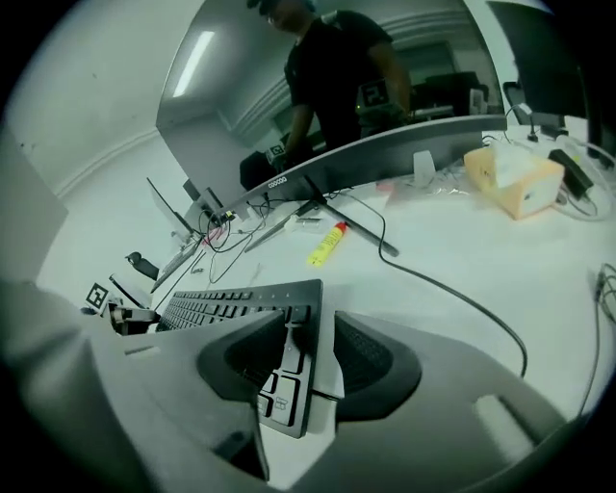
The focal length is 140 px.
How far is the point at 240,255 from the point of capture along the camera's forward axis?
1.186 feet

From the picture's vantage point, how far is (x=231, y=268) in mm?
337

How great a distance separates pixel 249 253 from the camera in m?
0.340

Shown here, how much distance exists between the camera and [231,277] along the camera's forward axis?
30.3 centimetres

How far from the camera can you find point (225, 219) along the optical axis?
0.781m

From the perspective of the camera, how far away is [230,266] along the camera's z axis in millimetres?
346

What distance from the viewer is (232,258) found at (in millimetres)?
376
